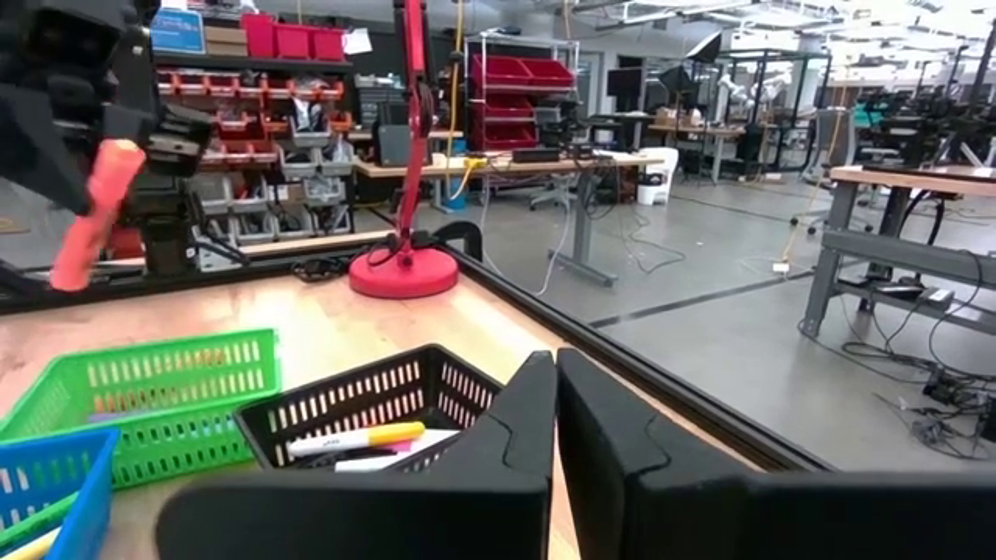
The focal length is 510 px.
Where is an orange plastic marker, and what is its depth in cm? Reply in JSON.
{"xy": [119, 162], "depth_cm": 27.7}
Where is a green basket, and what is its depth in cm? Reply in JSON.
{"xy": [175, 383], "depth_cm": 39.6}
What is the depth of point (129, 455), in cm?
31.3
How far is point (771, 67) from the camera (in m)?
5.13
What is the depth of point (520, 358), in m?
0.49
